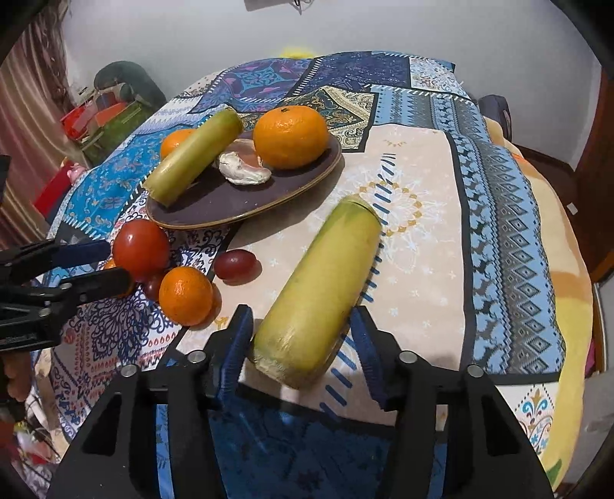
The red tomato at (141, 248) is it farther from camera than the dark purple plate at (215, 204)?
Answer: no
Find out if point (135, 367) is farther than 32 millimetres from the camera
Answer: yes
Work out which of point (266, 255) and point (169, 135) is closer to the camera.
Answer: point (266, 255)
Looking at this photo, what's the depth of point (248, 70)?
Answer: 412 millimetres
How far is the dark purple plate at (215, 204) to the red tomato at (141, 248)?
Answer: 77 millimetres
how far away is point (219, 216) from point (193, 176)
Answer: 57 millimetres
